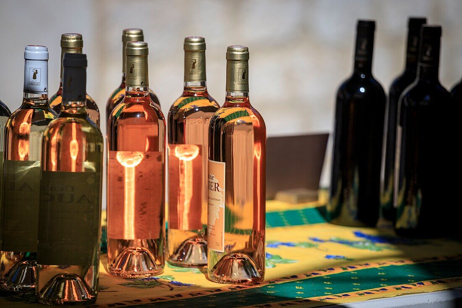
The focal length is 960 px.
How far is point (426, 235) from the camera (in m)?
1.553
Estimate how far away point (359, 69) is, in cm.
157.7
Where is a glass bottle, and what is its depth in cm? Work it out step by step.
Position in the image: (70, 198)
Endpoints: (67, 303), (76, 53)
Size in pixels = √((76 - 67)² + (303 - 53)²) = 250 px
True size ≈ 29.5 cm
Distance = focal length · true size / size in pixels = 960 · 29.5 / 250 = 113.3 cm
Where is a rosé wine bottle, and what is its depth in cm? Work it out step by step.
Position in the image: (236, 182)
Endpoints: (236, 46), (236, 282)
Size in pixels = 282 - 46 = 236 px
True size ≈ 30.6 cm
Distance = focal length · true size / size in pixels = 960 · 30.6 / 236 = 124.5 cm
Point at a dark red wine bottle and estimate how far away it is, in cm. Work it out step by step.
Position in the image: (424, 148)
Endpoints: (422, 235), (429, 27)
Size in pixels = √((429 - 422)² + (235 - 27)²) = 208 px
True size ≈ 32.9 cm
Distance = focal length · true size / size in pixels = 960 · 32.9 / 208 = 151.8 cm
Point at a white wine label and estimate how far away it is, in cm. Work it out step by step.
Position in the image: (69, 219)
Endpoints: (66, 265), (72, 172)
Size in pixels = √((72 - 66)² + (265 - 172)²) = 93 px
True size ≈ 11.0 cm
Distance = focal length · true size / size in pixels = 960 · 11.0 / 93 = 113.5 cm
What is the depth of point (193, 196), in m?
1.338
